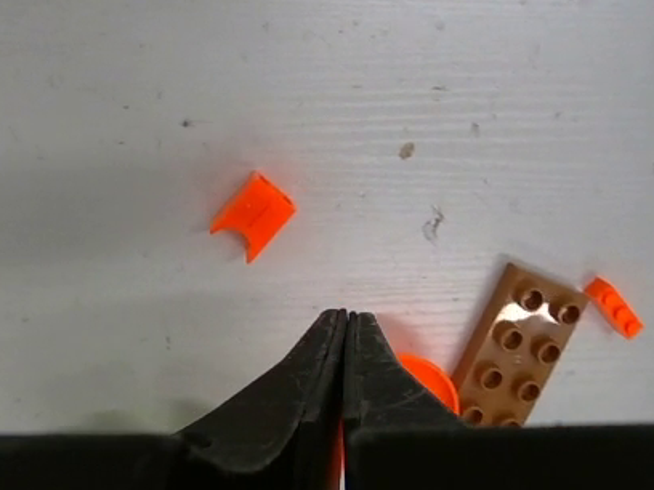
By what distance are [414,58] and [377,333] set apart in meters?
0.109

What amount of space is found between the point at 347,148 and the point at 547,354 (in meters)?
0.104

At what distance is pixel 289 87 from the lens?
198 mm

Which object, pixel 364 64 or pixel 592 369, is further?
pixel 592 369

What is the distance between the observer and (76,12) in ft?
0.608

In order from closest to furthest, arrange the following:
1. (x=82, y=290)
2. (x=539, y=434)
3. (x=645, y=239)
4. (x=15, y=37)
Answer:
1. (x=539, y=434)
2. (x=15, y=37)
3. (x=82, y=290)
4. (x=645, y=239)

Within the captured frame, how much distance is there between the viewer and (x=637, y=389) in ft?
0.797

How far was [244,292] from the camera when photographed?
8.37 inches

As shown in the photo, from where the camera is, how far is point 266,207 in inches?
7.61

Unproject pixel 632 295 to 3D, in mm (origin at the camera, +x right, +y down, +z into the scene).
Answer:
(117, 19, 232)

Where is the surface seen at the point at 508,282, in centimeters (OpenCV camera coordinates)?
(6.4, 1.3, 21.7)

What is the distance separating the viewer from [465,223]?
21.6 centimetres

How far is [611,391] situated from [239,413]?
0.203 m

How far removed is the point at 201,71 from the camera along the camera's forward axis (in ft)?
0.634

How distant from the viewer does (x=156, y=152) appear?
0.649 ft

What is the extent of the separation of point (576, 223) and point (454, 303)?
0.053 m

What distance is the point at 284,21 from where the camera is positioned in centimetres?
19.3

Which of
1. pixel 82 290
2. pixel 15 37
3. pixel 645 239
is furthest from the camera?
pixel 645 239

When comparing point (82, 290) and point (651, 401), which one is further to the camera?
point (651, 401)

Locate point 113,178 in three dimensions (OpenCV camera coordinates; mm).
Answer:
(-66, -20, 198)

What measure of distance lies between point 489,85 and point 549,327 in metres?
0.088

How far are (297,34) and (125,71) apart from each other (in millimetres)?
52
